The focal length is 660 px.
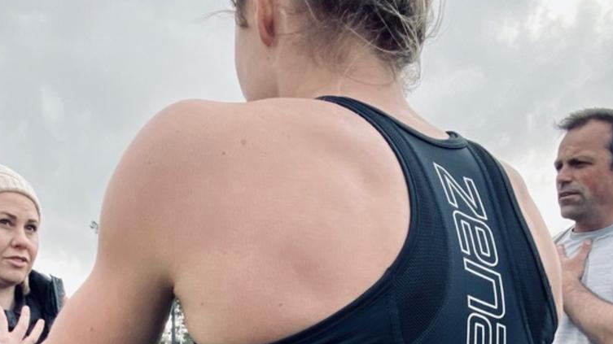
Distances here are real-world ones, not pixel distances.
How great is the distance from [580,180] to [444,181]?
10.1 feet

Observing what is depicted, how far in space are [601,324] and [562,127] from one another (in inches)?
56.5

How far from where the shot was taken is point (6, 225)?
10.5 ft

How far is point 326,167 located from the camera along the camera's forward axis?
100 cm

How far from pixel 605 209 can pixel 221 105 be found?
11.1ft

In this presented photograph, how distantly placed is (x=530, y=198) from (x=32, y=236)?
2.62 metres

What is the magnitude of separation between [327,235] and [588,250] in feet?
10.7

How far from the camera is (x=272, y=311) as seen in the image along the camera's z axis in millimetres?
914

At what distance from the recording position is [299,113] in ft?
3.46

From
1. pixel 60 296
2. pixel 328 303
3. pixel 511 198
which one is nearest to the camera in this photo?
pixel 328 303

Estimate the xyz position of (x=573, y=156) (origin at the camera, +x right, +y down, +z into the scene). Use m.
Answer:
(1.56, -0.09, 3.96)

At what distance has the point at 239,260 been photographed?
93 cm

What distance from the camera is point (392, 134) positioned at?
1104mm

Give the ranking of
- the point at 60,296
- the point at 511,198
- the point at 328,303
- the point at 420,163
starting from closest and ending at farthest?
the point at 328,303 < the point at 420,163 < the point at 511,198 < the point at 60,296

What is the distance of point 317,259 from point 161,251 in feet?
0.75

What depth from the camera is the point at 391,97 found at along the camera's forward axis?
4.12 feet

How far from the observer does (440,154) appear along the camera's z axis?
1.18 m

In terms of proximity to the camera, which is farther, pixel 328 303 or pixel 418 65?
pixel 418 65

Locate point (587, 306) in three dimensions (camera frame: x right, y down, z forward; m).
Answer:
(1.42, 0.68, 3.42)

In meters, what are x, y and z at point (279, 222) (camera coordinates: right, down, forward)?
(-0.04, 0.07, 0.94)

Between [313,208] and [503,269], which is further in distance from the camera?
[503,269]

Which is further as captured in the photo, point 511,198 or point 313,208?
point 511,198

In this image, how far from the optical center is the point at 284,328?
0.91 meters
